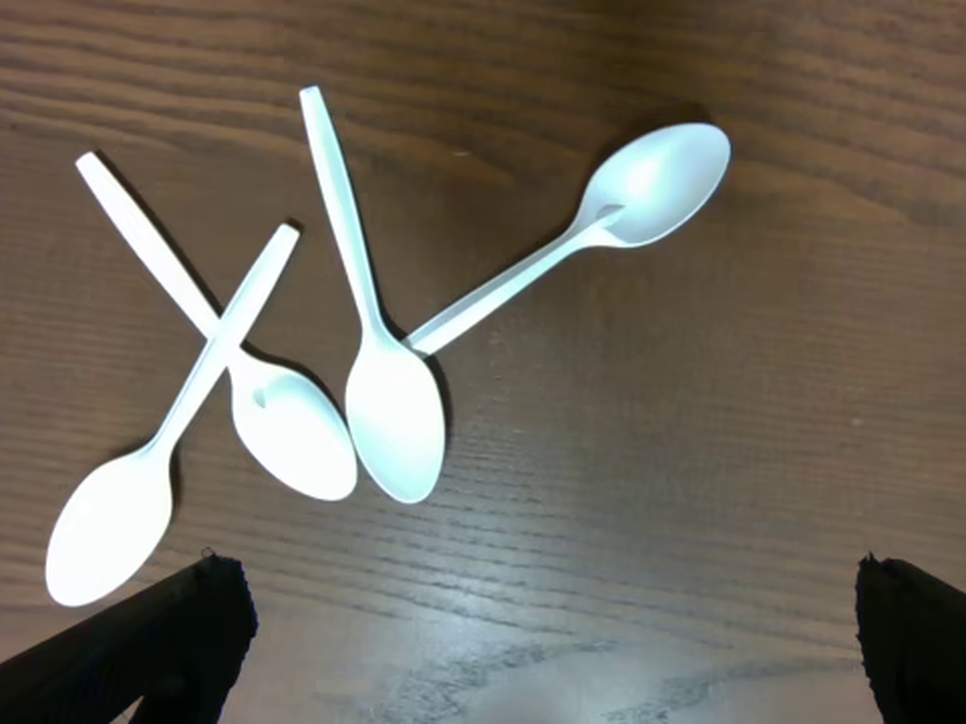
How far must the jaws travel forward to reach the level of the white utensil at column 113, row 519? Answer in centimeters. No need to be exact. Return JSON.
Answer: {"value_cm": 13}
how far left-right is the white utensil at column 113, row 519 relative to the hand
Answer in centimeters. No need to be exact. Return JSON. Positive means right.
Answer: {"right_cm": -17}
